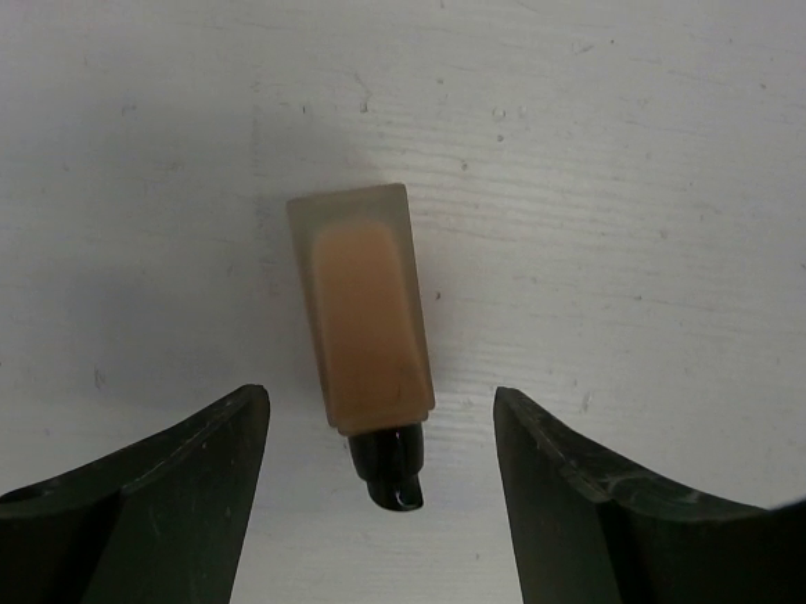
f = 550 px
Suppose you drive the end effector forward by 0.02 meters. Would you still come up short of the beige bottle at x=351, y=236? yes
